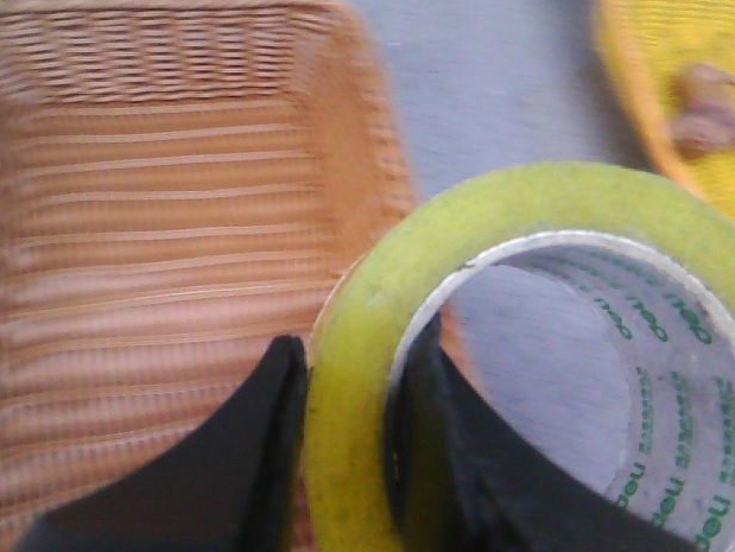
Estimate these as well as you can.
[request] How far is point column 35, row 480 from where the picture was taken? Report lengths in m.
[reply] 0.262
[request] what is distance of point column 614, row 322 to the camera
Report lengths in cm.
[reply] 16.6
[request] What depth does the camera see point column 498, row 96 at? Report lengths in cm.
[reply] 42.9
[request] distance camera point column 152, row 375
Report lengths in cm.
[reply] 29.0
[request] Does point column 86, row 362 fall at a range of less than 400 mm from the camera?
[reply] Yes.
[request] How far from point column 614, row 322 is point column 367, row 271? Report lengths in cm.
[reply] 8.8
